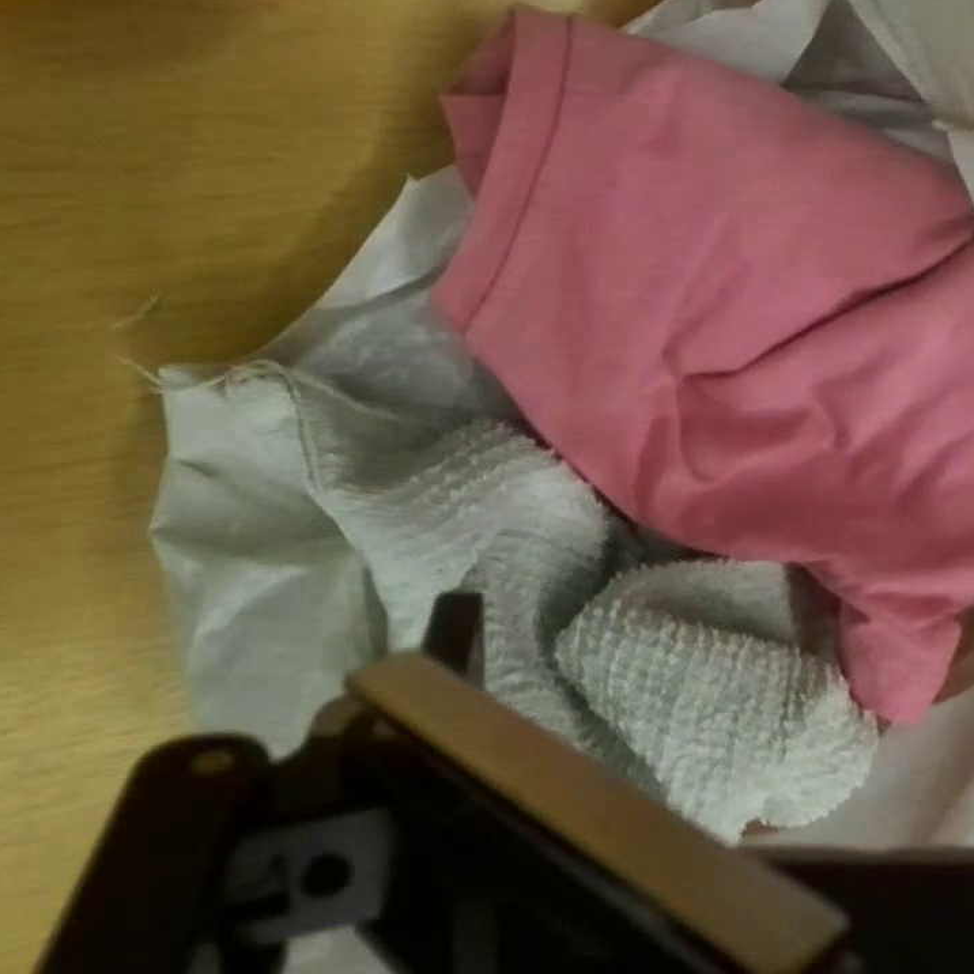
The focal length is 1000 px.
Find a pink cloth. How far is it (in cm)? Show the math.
Location: (746, 312)
Edges: (620, 508), (937, 163)
Span in the image = √((937 − 620)² + (508 − 163)²) = 469 px
Actual span ≈ 11.1 cm
Distance from the camera = focal length × actual span ÷ span in the image = 1000 × 11.1 ÷ 469 = 23.7 cm
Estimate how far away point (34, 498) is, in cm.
26.7
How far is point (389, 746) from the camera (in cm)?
10.9
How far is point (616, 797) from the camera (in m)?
0.093
